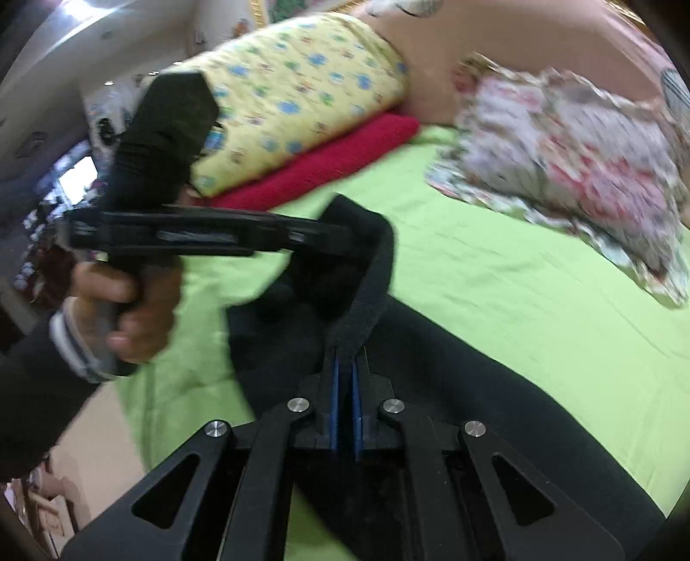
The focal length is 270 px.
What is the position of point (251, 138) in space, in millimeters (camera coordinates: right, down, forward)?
(-157, -252, 387)

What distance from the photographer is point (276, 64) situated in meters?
0.38

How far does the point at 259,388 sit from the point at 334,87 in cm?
54.3

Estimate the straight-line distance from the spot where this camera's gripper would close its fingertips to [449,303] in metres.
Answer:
0.16

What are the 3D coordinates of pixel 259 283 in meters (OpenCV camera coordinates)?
(-0.102, -0.002, 0.312)

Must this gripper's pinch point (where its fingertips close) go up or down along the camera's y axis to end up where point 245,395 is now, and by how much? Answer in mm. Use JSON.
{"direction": "down", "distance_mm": 60}

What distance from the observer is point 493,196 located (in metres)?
0.34

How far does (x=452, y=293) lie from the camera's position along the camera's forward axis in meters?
0.25

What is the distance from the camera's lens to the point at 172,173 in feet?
0.37

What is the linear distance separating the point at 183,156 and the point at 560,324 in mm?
331

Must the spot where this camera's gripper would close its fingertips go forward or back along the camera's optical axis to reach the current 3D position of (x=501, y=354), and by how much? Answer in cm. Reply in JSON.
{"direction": "forward", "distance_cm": 6.8}

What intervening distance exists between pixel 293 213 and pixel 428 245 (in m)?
0.22

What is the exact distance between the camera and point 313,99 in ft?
1.39

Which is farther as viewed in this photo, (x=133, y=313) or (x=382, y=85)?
(x=382, y=85)

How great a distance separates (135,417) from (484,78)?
0.75m

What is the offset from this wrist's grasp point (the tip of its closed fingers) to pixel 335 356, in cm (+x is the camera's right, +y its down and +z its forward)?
(-0.4, -0.7, -2.1)

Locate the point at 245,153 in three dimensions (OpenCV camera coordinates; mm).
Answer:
(-167, -224, 390)

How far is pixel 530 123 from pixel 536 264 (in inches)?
9.27

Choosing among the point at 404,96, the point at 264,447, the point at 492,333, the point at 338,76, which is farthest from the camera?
the point at 404,96

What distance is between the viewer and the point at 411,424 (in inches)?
2.66

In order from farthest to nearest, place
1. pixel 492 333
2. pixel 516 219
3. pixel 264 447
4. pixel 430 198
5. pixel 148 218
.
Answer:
1. pixel 430 198
2. pixel 516 219
3. pixel 492 333
4. pixel 148 218
5. pixel 264 447

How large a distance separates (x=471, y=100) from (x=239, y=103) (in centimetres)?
43.9

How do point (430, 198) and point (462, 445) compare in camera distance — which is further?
point (430, 198)

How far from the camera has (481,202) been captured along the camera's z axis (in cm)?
33.8

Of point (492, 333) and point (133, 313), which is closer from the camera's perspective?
point (133, 313)

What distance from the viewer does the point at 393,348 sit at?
0.20m

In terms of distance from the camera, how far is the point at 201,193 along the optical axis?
39.7cm
